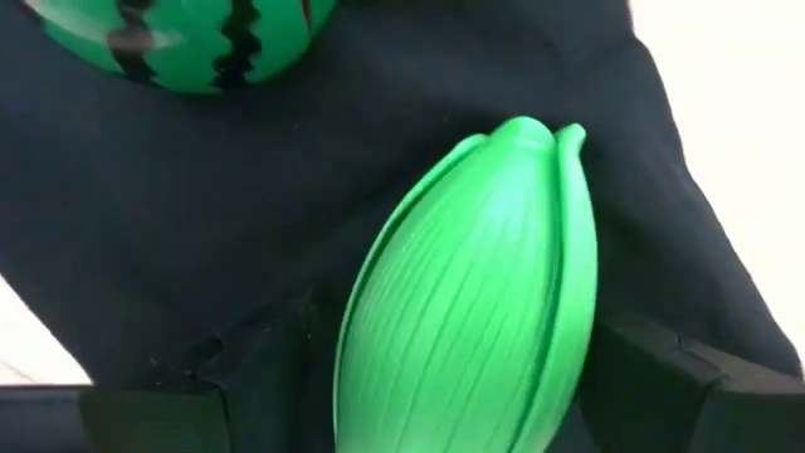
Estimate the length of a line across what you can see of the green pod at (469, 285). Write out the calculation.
Real size ≈ 5.3 cm
Edge pixels: (355, 285), (595, 285)
Apparent size = 595 − 355 = 240 px
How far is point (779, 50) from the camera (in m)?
0.118
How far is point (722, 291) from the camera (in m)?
0.112
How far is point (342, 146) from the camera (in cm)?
10.3
